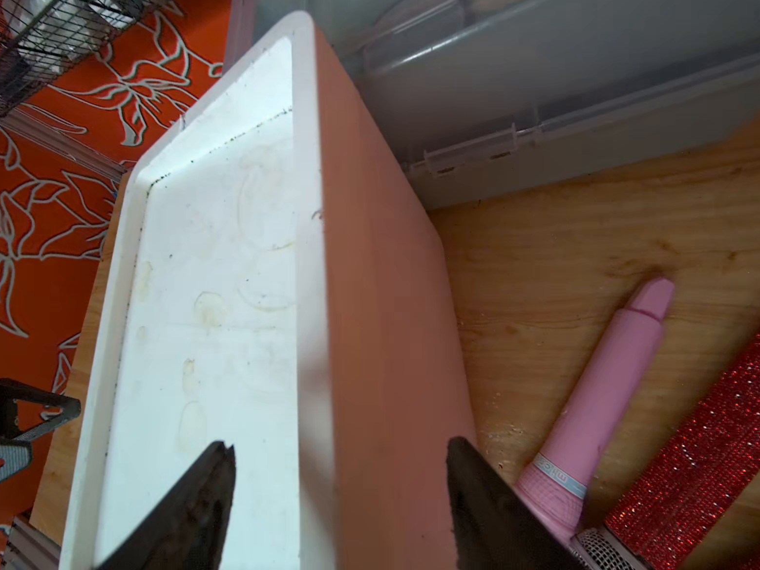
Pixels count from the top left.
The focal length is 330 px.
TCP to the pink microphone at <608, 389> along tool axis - 12.9 centimeters
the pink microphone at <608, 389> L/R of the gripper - Right
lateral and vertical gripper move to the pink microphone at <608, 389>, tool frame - Right 20.8 centimeters, then down 10.4 centimeters
